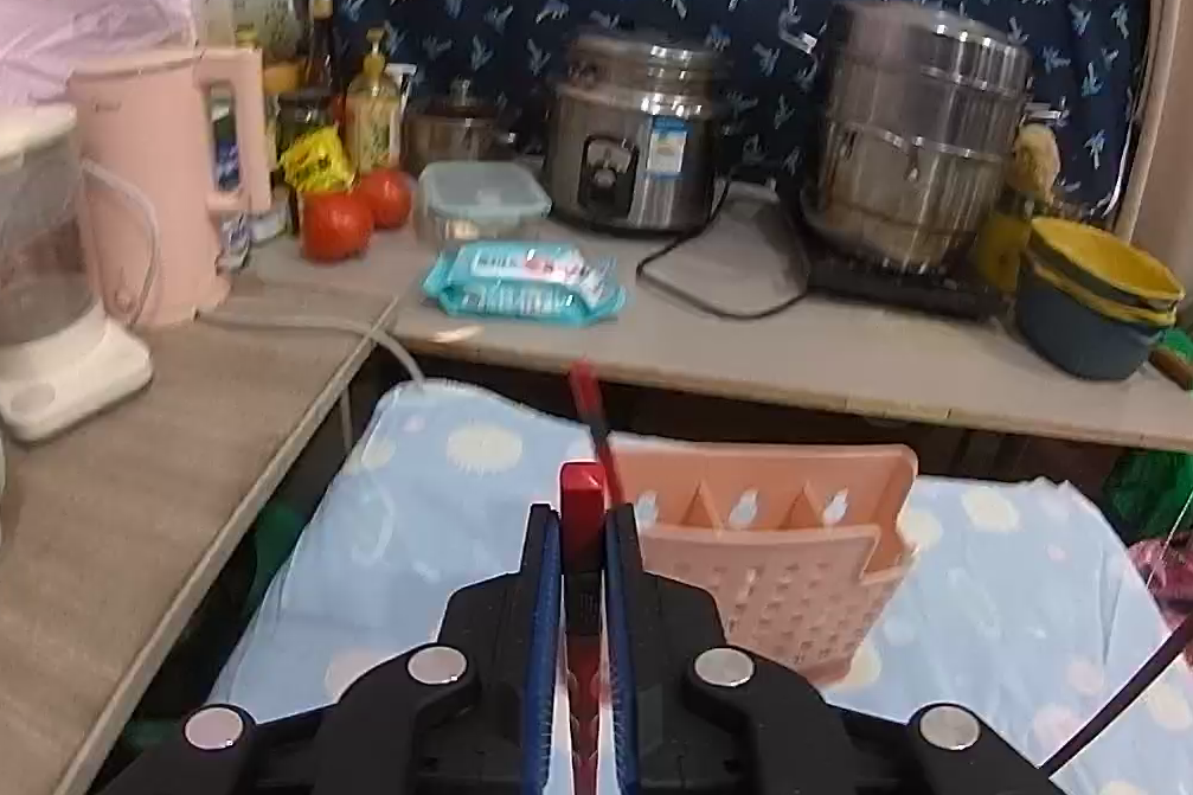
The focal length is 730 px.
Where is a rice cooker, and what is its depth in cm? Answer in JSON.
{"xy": [635, 108], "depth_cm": 86.7}
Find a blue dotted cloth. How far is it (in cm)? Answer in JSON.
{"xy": [1024, 610], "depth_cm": 46.1}
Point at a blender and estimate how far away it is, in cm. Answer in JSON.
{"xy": [2, 187], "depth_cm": 38.7}
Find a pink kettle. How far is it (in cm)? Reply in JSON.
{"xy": [141, 108], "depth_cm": 50.8}
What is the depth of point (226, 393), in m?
0.525
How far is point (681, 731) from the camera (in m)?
0.068
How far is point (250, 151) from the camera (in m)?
0.584
